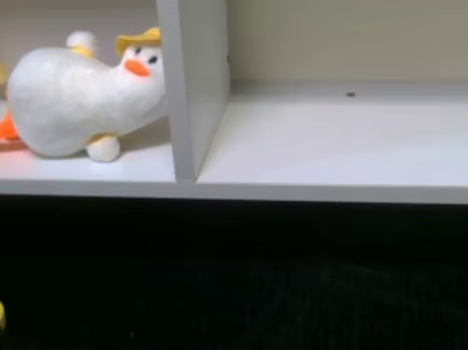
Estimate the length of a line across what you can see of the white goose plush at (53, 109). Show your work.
Actual size: about 7.4 cm
Edge pixels: (50, 48), (56, 156)
Size in pixels = sqrt((56 - 50)^2 + (156 - 48)^2) = 108 px
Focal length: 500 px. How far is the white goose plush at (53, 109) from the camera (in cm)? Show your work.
Depth = focal length * actual size / size in pixels = 500 * 7.4 / 108 = 34.3 cm
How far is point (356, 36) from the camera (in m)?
0.468
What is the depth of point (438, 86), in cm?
46.8
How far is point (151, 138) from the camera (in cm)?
37.6
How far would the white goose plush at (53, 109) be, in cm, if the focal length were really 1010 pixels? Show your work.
Depth = focal length * actual size / size in pixels = 1010 * 7.4 / 108 = 69.2 cm
